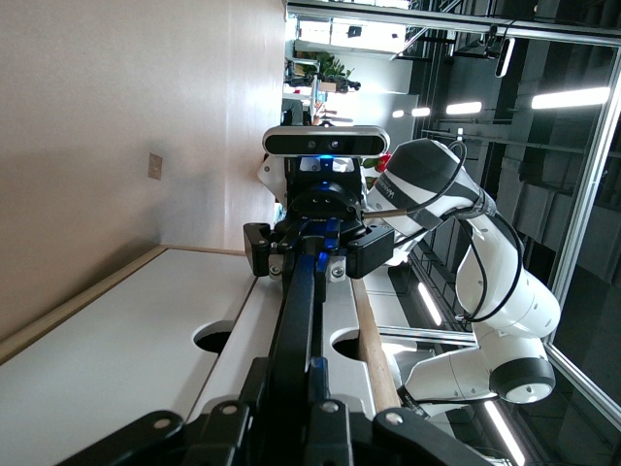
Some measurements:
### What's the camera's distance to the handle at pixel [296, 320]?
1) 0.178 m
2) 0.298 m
1

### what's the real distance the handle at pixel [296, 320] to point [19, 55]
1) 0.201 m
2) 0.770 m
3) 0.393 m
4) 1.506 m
1

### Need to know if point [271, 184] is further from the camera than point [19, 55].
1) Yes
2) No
1

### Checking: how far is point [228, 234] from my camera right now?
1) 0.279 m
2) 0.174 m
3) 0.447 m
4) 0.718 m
4

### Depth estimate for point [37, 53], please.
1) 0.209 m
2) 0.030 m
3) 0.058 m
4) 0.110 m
1

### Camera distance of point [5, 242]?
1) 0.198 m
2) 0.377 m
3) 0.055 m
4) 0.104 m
1

